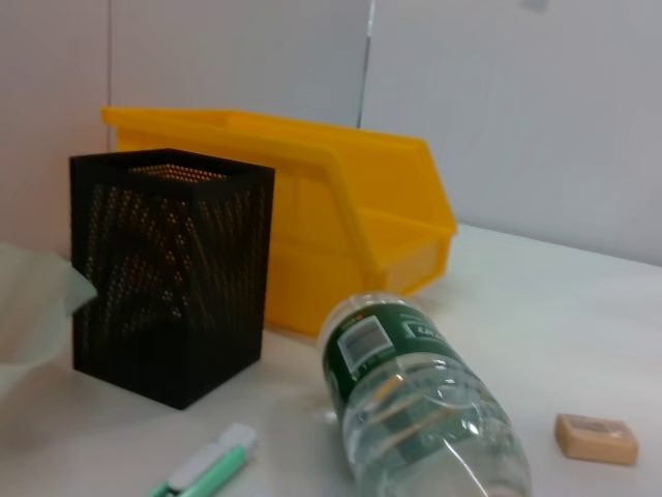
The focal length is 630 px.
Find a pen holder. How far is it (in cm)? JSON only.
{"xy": [171, 274], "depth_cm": 28.6}
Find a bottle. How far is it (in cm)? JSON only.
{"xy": [414, 405], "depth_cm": 22.2}
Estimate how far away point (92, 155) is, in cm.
30.8
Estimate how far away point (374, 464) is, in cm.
21.8
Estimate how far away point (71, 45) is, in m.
0.456
